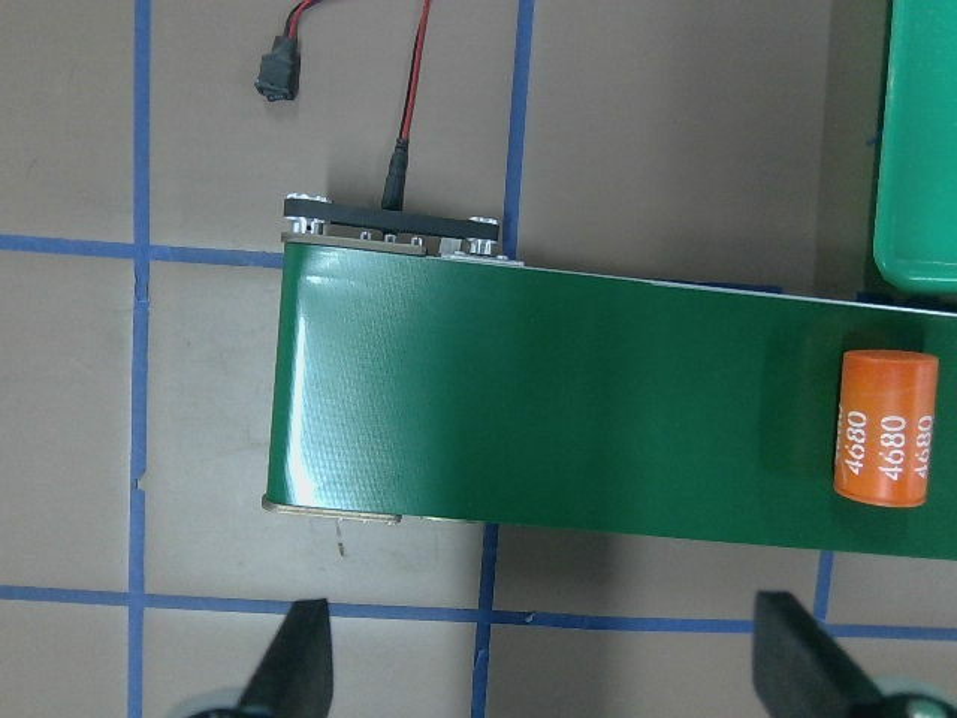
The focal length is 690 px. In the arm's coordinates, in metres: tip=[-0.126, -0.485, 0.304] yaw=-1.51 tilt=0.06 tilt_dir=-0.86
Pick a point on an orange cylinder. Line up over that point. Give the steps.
Orange cylinder: pixel (888, 388)
Going straight down, the gripper lands at: (488, 431)
Error right in the image ≈ 0.217 m
Error up in the image ≈ 0.022 m
Image right, in the arm's axes = (cos(yaw), sin(yaw)) = (cos(-1.51), sin(-1.51)) = (0.061, -0.998)
Image up, in the arm's axes = (-sin(yaw), cos(yaw)) = (0.998, 0.061)
Move = error right × image right + error up × image up = 0.217 × (0.061, -0.998) + 0.022 × (0.998, 0.061) = (0.035, -0.215) m
Target = tip + move = (-0.126, -0.485) + (0.035, -0.215) = (-0.091, -0.700) m
Length of the move = √(0.035² + (-0.215)²) = 0.218 m
Lined up before the move (within 0.02 m)? 0.218 ≥ 0.02, so no
